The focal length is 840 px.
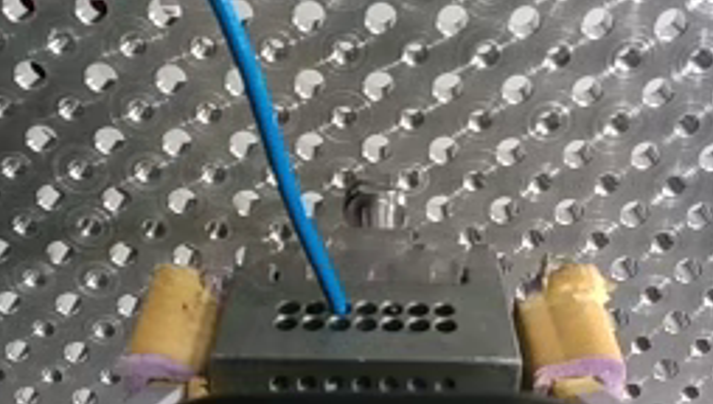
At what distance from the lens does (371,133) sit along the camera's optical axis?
0.248 meters

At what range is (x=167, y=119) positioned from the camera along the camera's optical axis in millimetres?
247

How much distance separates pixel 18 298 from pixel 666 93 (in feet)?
0.701

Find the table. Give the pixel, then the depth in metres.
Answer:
(677, 26), 0.231 metres

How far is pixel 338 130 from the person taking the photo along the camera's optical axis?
0.247 m

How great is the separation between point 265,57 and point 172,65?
0.027m

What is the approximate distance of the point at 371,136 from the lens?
0.816 feet

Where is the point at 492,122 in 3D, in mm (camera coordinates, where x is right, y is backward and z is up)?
(40, -246, 23)

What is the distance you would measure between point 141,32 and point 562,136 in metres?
0.124

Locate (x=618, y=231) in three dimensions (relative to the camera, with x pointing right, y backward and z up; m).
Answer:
(0.082, -0.263, -0.009)

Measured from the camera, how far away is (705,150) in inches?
9.86

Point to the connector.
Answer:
[371,354]

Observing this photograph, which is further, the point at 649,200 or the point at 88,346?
the point at 88,346

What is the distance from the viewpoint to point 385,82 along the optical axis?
0.241 meters

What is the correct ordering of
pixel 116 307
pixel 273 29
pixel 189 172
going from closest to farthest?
1. pixel 273 29
2. pixel 189 172
3. pixel 116 307

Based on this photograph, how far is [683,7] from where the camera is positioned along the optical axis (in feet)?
0.750

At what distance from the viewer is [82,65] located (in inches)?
9.44

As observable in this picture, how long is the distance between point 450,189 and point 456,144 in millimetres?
15

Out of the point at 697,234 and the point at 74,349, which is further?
the point at 74,349
